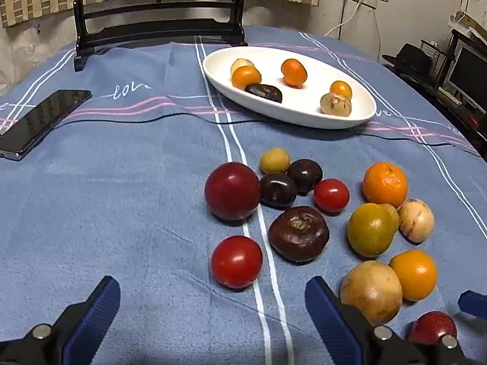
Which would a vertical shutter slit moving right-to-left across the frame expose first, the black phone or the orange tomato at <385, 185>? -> the orange tomato
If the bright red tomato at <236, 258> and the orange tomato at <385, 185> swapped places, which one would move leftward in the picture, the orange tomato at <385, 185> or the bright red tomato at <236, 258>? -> the orange tomato
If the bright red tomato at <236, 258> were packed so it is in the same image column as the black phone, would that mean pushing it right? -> no
